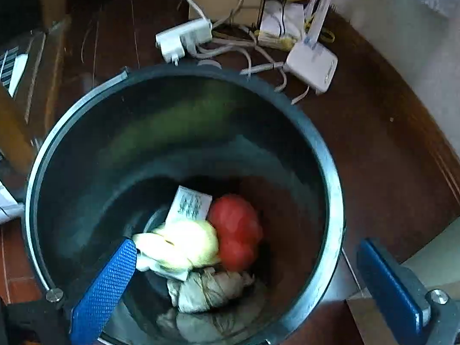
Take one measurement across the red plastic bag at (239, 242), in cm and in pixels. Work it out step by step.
Real size ≈ 10.7 cm
Edge pixels: (227, 194), (247, 269)
Size in pixels = √((247 - 227)² + (269 - 194)²) = 78 px
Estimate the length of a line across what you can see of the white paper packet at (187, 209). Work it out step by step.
Real size ≈ 5.3 cm
Edge pixels: (171, 204), (206, 216)
Size in pixels = √((206 - 171)² + (216 - 204)²) = 37 px
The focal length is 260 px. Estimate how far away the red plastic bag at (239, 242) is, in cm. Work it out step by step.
Depth = focal length × real size / size in pixels = 260 × 10.7 / 78 = 35.7 cm
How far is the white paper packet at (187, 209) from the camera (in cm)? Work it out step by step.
Depth = focal length × real size / size in pixels = 260 × 5.3 / 37 = 37.2 cm
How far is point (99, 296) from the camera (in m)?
0.074
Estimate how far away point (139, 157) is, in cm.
28.4
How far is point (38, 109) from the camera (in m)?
0.364
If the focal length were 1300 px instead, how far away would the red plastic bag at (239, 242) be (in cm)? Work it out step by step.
Depth = focal length × real size / size in pixels = 1300 × 10.7 / 78 = 178.3 cm
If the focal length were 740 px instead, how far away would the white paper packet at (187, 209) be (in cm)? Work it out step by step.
Depth = focal length × real size / size in pixels = 740 × 5.3 / 37 = 106.0 cm
